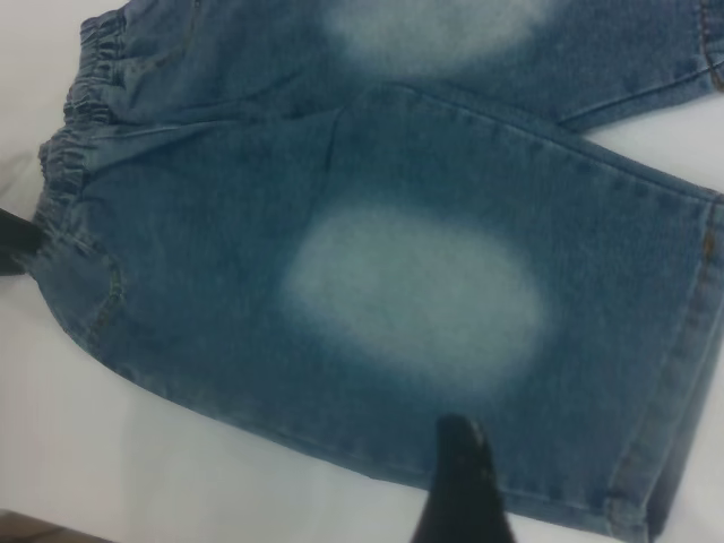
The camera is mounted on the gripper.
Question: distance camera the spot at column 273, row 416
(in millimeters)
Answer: That's 434 mm.

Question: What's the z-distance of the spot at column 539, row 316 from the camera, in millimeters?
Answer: Around 388 mm.

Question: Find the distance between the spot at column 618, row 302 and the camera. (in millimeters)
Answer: 374 mm from the camera.

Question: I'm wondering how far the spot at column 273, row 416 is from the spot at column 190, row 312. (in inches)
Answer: That's roughly 3.9 in.

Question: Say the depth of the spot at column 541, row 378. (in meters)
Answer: About 0.378 m from the camera.

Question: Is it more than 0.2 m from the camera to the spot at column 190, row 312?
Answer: Yes.

